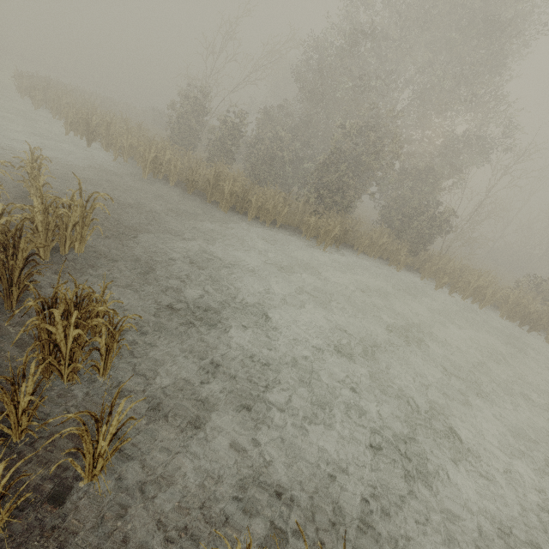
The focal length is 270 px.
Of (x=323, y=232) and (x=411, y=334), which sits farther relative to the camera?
(x=323, y=232)

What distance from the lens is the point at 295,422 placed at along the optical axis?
196 inches

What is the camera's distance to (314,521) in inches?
146

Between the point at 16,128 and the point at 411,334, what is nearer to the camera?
the point at 411,334

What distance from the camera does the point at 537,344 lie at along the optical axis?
14.2 metres

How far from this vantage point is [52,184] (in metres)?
9.89

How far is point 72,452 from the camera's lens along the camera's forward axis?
3393 millimetres

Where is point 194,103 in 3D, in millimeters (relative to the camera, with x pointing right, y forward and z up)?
(-6150, 21047, 13121)

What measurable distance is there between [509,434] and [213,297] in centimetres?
840

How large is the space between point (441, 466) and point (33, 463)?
6.58 meters

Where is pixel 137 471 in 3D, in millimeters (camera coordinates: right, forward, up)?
(-1733, 3477, -2493)

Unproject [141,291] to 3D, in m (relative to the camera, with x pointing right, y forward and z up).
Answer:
(-3.16, 6.55, -0.40)

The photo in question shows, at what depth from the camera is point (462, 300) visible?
1644 cm

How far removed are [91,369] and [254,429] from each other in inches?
111

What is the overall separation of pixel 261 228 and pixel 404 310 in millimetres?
7889

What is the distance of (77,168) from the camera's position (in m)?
12.4

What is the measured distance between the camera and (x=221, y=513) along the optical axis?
11.2ft

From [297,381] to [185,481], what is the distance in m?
2.86

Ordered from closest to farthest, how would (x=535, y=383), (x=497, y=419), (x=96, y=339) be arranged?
1. (x=96, y=339)
2. (x=497, y=419)
3. (x=535, y=383)

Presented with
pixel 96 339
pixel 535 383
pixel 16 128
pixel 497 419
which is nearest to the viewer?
pixel 96 339

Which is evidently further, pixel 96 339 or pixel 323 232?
pixel 323 232

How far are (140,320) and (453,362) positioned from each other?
9.78 metres

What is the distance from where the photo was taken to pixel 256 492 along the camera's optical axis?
3.77 meters
